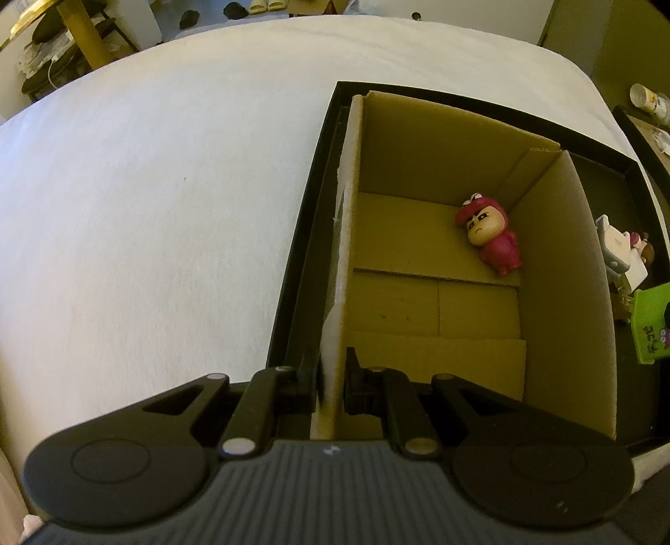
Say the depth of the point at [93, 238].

257mm

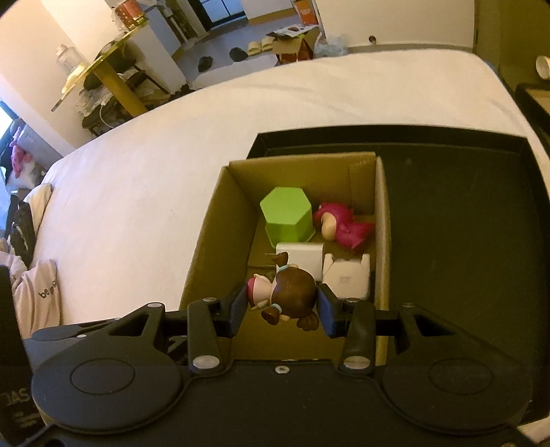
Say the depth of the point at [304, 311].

121mm

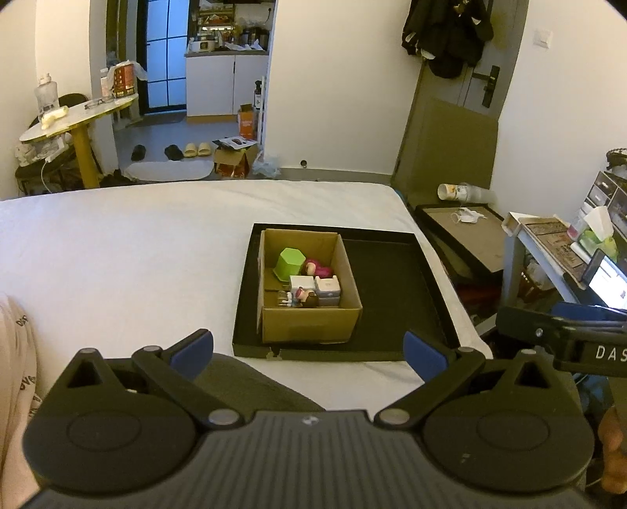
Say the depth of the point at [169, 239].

619mm

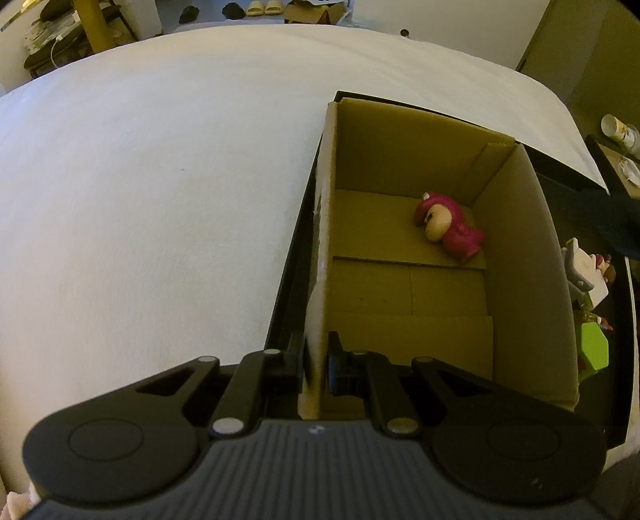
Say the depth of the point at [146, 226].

237mm

